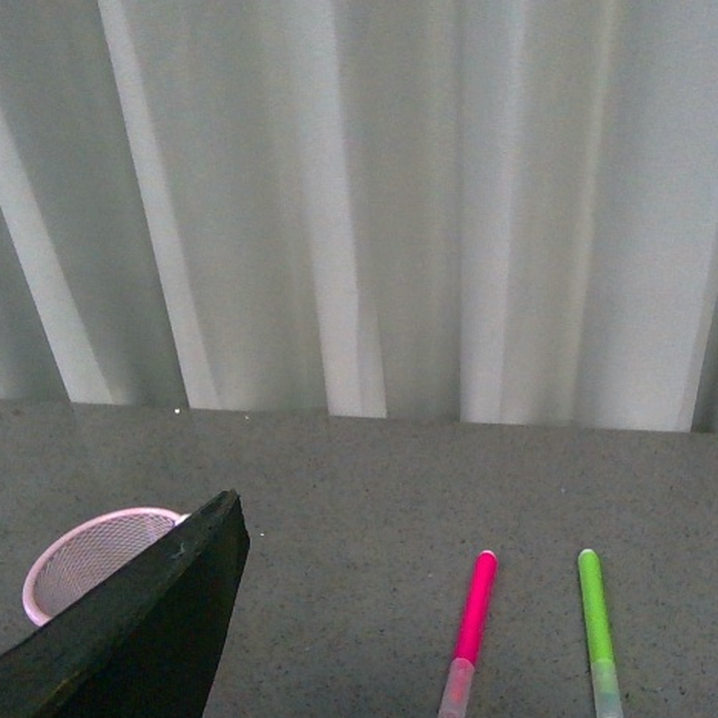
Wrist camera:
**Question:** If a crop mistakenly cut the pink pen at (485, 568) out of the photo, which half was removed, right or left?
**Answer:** right

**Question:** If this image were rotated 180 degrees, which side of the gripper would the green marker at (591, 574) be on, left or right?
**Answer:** left

